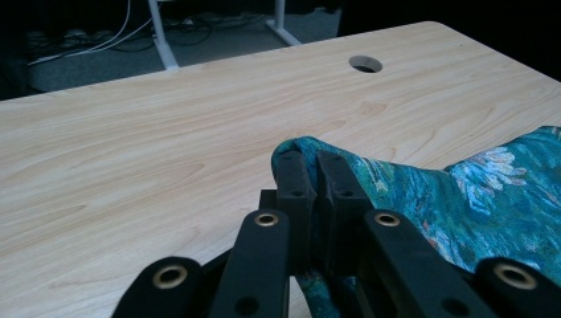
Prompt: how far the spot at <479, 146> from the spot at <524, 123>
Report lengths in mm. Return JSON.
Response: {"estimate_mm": 92}

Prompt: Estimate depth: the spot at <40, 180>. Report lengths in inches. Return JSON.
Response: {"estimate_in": 9.6}

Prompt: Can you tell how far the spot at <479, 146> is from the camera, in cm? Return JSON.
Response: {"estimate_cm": 31.7}

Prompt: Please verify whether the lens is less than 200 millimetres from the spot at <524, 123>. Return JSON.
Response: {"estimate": false}

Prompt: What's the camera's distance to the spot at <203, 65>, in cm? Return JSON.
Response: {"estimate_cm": 38.5}

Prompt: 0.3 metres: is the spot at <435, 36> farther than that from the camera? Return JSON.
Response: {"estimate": true}

